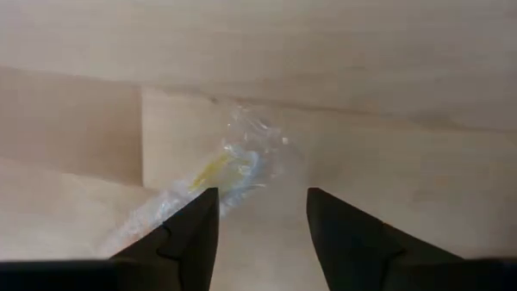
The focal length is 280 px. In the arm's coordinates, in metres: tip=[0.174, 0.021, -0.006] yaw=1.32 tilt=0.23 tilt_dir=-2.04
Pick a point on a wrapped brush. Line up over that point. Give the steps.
Wrapped brush: pixel (215, 176)
Spot straight below the gripper: (270, 191)
Gap right in the picture ≈ -0.023 m
Gap up in the picture ≈ 0.005 m
Picture right, in the arm's axes = (cos(yaw), sin(yaw)) = (cos(1.32), sin(1.32)) = (0.248, 0.969)
Picture up, in the arm's axes = (-sin(yaw), cos(yaw)) = (-0.969, 0.248)
Move = gap right × picture right + gap up × picture up = -0.023 × (0.248, 0.969) + 0.005 × (-0.969, 0.248) = (-0.011, -0.021) m
Target = tip + move = (0.174, 0.021) + (-0.011, -0.021) = (0.163, 0.000) m
Length of the move = √((-0.011)² + (-0.021)²) = 0.024 m
Lined up before the move (within 0.02 m)? 0.024 ≥ 0.02, so no
